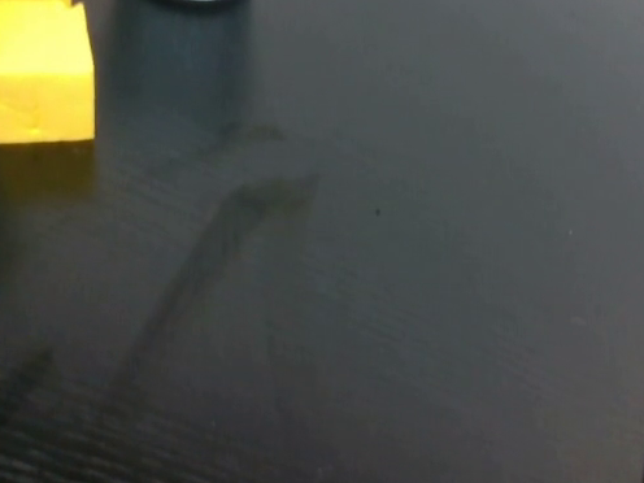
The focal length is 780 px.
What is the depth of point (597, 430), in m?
0.298
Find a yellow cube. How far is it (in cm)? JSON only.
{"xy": [39, 87], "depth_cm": 27.3}
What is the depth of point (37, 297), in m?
0.258
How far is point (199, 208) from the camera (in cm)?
29.8
